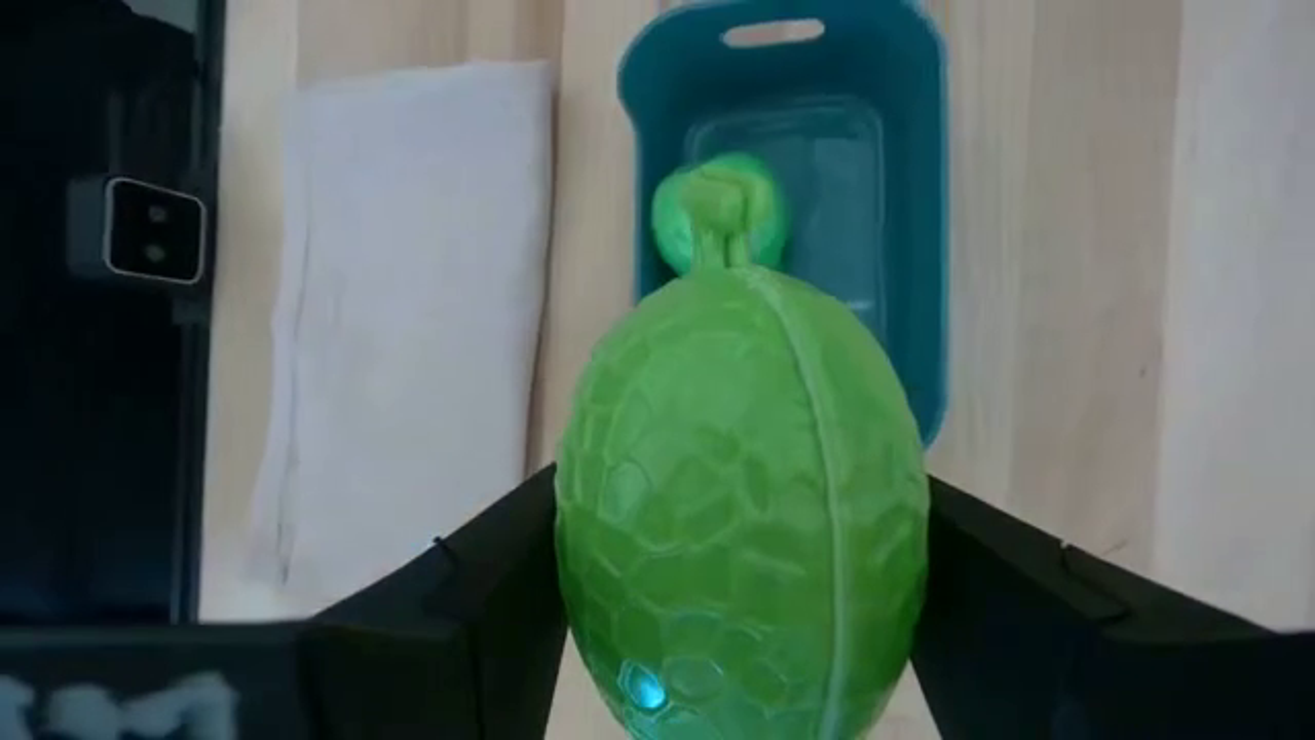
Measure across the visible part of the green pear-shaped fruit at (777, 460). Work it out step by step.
True size ≈ 4.3 cm
Endpoints: (559, 460), (921, 460)
Size in pixels = 921 - 559 = 362 px
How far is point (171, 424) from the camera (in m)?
0.332
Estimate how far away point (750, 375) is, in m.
0.072
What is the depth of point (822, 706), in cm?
7.0
